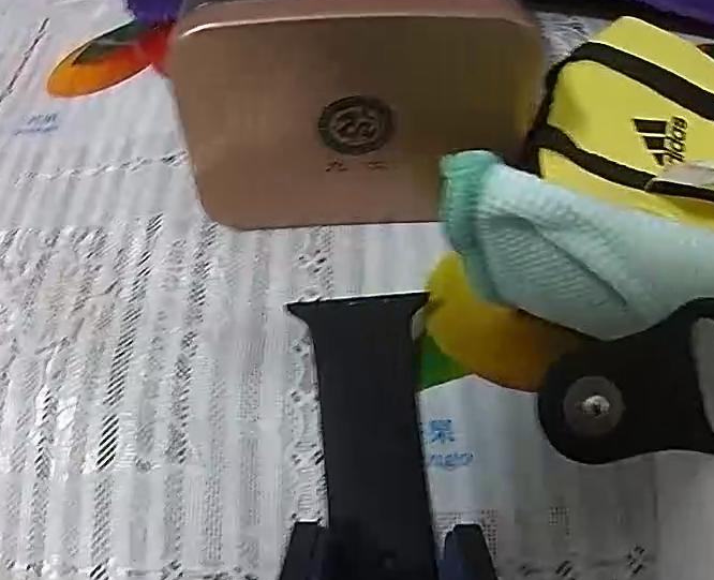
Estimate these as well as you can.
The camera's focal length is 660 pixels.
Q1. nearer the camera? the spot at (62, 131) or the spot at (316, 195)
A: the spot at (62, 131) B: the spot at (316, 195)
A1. B

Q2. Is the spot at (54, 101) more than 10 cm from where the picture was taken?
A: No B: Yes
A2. B

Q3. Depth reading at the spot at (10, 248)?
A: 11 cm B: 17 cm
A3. B

